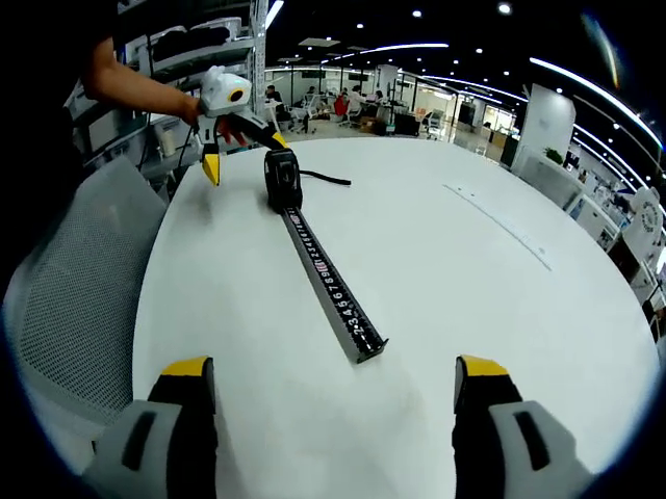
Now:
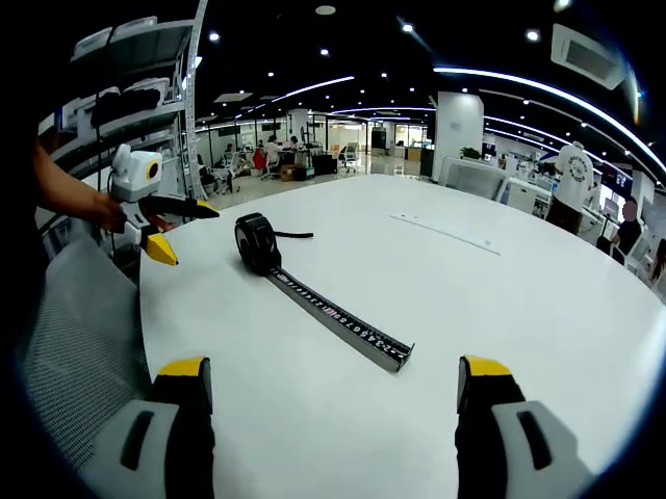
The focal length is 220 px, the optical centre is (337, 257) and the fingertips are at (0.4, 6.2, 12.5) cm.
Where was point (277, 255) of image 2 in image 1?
[298, 195]
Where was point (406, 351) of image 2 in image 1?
[377, 344]
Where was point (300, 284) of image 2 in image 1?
[308, 229]
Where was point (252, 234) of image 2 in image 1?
[275, 168]
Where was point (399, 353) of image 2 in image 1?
[368, 343]
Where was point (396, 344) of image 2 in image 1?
[371, 331]
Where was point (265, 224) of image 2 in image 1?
[291, 160]
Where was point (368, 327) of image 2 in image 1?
[351, 298]
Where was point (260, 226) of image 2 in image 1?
[284, 161]
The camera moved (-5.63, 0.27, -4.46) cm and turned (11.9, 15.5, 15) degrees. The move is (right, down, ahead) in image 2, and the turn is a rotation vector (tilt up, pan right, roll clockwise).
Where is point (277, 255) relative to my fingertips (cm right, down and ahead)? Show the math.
In image 1: (298, 195)
Lens distortion: small
Without the rotation = (298, 195) rotated by (-11.9, -15.5, -15) degrees = (225, 259)
Shift in x = 225 − 277 = -52 px
Pixels from centre = 225 − 337 = -112 px
Depth = (focal length × move right − pixels from centre × move ahead) / shift = (220 × (-5.63) − (-112) × (-4.46)) / (-52) = (-1238.6 − 499.52) / (-52) = -1738.12 / (-52) = 33.4 cm
Right of the camera ≈ -9.3 cm
Down from the camera ≈ -0.3 cm
Offset = (right, down, depth) − fingertips = (-9.3, -0.3, 33.4) − (0.4, 6.2, 12.5) = (-9.7, -6.5, 20.9) cm
Between the fingers? no
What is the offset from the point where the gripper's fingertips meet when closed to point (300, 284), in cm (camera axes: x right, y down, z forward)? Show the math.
In image 1: (308, 229)
Lens distortion: small
Without the rotation = (308, 229) rotated by (-11.9, -15.5, -15) degrees = (243, 292)
Shift in x = 243 − 300 = -57 px
Pixels from centre = 243 − 337 = -94 px
Depth = (focal length × move right − pixels from centre × move ahead) / shift = (220 × (-5.63) − (-94) × (-4.46)) / (-57) = (-1238.6 − 419.24) / (-57) = -1657.84 / (-57) = 29.1 cm
Right of the camera = (x − centre x) × depth / focal length = (300 − 337) × 29.1 / 220 = -4.9 cm
Down from the camera = (y − centre y) × depth / focal length = (284 − 257) × 29.1 / 220 = 3.6 cm
Offset = (right, down, depth) − fingertips = (-4.9, 3.6, 29.1) − (0.4, 6.2, 12.5) = (-5.3, -2.6, 16.6) cm
Between the fingers? no
